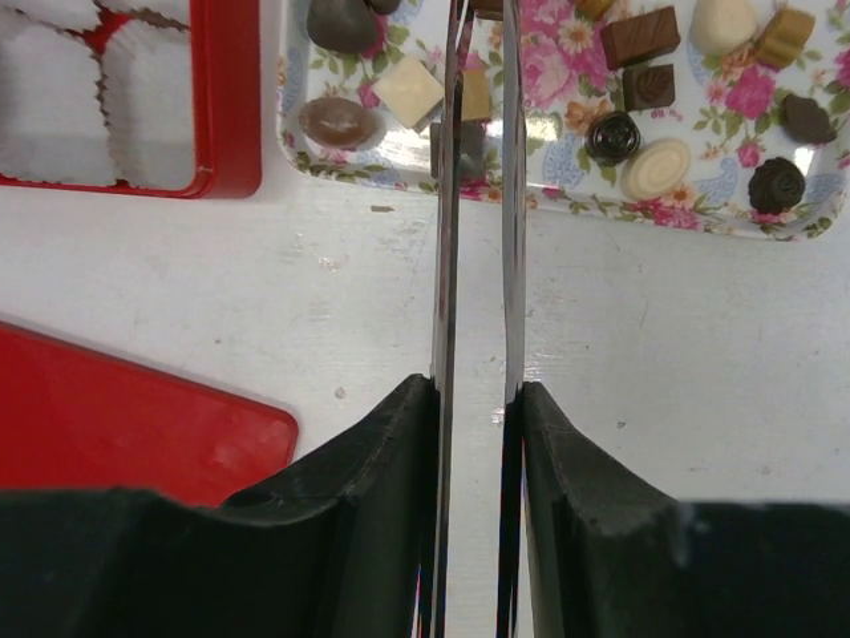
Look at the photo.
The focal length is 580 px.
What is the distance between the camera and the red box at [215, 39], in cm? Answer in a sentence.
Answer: Along the camera's viewing axis, the red box at [215, 39] is 25.0 centimeters out.
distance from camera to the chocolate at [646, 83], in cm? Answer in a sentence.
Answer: Looking through the camera, the chocolate at [646, 83] is about 28.3 centimeters away.
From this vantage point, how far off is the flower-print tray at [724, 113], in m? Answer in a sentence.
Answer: Relative to the camera, the flower-print tray at [724, 113] sits at a depth of 0.300 meters.
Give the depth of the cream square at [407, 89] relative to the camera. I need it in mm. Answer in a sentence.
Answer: The cream square at [407, 89] has a depth from the camera of 283 millimeters.
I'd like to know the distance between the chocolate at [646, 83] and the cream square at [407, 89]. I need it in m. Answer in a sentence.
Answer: The distance from the chocolate at [646, 83] to the cream square at [407, 89] is 0.118 meters.
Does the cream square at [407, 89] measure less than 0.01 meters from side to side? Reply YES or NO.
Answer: NO
